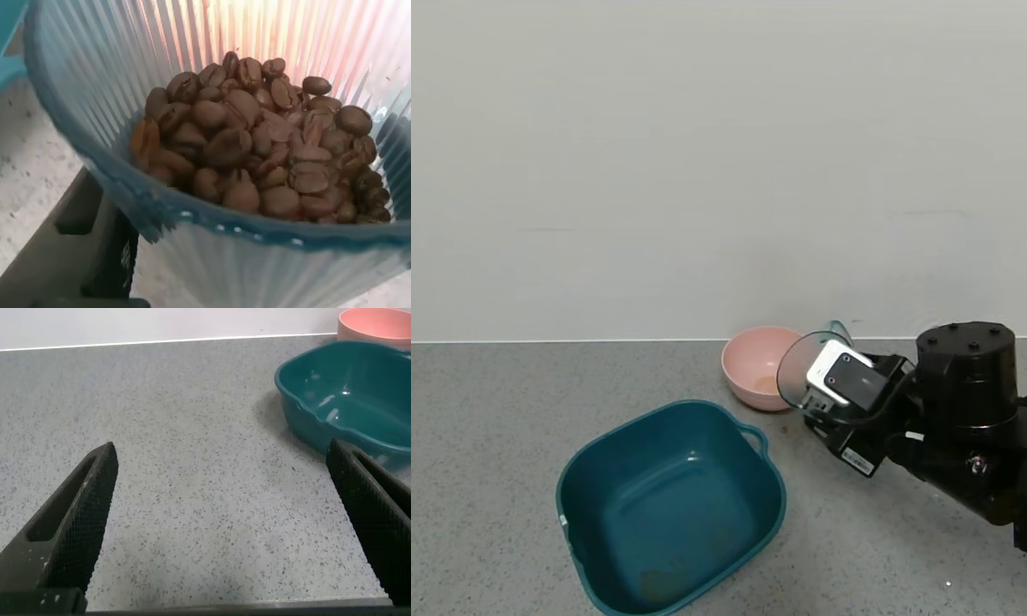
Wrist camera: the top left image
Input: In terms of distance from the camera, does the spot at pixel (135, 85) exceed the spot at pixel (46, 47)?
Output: Yes
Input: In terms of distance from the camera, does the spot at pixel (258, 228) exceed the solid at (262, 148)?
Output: No
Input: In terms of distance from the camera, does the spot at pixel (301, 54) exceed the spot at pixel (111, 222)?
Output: Yes
